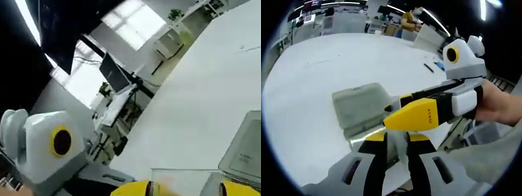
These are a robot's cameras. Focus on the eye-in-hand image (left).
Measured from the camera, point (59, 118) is 13.7 cm away.
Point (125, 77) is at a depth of 87.5 cm.
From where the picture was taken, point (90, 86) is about 417.4 cm away.
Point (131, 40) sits 455.5 cm from the camera.
